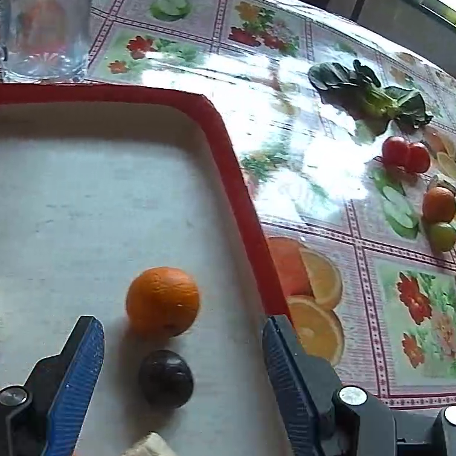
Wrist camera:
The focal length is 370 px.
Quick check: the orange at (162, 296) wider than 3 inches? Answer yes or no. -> no
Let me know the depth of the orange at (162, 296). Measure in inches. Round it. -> 6
